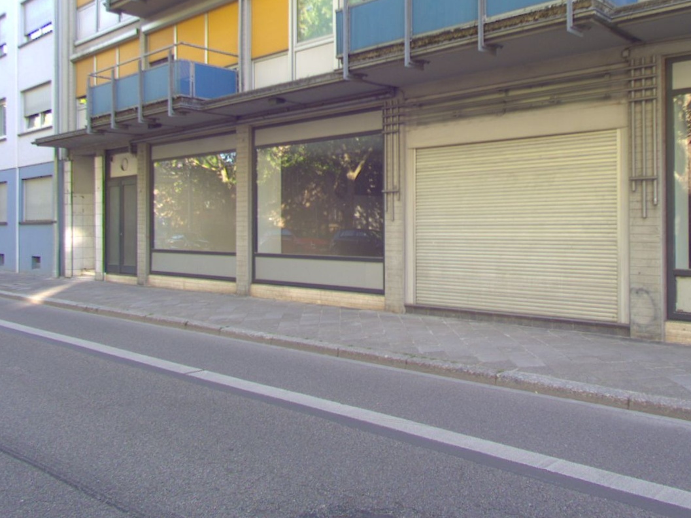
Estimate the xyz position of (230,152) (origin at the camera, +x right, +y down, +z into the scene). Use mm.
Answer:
(-2383, -2163, 13616)

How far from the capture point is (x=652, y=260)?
772cm

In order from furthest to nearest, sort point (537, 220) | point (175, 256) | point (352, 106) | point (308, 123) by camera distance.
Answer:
point (175, 256) > point (308, 123) > point (352, 106) > point (537, 220)

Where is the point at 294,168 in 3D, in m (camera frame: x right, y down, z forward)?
(-1.48, -2.60, 19.26)

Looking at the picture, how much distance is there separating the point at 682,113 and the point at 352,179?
45.8ft

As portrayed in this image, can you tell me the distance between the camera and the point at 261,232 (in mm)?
13359

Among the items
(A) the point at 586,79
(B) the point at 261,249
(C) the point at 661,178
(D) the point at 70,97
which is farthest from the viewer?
(D) the point at 70,97

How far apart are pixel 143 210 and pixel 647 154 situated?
1193cm

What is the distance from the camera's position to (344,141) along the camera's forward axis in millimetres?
11979

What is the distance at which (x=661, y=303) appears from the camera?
7666 millimetres

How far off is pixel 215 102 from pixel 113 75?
3.15m

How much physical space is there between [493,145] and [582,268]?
2.15 metres

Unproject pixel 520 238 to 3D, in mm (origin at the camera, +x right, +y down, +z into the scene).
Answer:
(2459, -273, 9046)

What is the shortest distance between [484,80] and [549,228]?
7.46ft

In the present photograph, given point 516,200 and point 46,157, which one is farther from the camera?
point 46,157

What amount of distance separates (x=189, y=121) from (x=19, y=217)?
10.7m

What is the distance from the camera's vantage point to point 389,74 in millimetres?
9447

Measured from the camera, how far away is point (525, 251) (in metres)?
8.99

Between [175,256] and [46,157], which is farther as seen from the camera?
[46,157]

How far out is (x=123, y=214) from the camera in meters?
16.9

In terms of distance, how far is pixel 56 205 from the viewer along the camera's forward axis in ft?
61.7

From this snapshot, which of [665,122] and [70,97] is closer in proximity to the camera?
[665,122]

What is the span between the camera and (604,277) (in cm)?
825
